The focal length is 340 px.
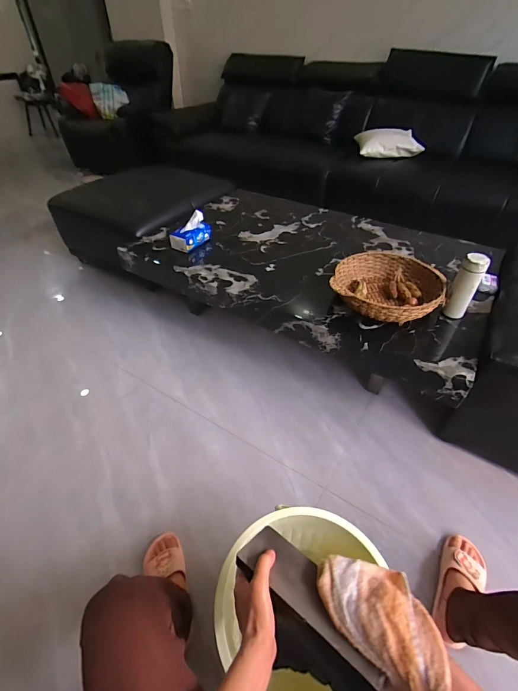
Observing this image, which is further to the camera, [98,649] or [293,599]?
[293,599]

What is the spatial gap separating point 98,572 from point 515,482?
4.004ft

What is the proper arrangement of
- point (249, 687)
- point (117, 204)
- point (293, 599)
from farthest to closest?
point (117, 204) > point (293, 599) > point (249, 687)

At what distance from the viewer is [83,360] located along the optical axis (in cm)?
143.3

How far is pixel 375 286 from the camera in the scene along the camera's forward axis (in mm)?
1207

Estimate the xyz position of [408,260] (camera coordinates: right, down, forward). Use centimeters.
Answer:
(54.1, -30.9, 122.2)

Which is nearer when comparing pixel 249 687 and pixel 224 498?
pixel 249 687

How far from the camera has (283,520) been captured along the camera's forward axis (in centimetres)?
68.8

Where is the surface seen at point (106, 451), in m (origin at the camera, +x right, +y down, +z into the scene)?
(-0.503, 0.350, 1.112)

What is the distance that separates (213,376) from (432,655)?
1080 mm

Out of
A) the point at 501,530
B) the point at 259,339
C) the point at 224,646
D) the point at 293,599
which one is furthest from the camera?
the point at 259,339

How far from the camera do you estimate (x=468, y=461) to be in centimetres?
109.5

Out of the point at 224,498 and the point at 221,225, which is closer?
the point at 224,498

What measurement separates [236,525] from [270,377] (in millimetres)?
568

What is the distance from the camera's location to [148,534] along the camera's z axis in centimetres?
95.0

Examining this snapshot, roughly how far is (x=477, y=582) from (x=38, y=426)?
1372 millimetres

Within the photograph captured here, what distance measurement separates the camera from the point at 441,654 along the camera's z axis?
0.383 metres

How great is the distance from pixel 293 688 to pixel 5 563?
785 mm

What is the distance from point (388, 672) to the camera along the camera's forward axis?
1.306 ft

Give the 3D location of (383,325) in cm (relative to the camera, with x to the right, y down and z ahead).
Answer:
(39.5, -6.5, 106.4)

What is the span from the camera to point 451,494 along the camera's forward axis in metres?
1.028

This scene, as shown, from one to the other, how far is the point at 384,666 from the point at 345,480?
668 mm

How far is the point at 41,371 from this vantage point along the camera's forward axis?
4.549ft
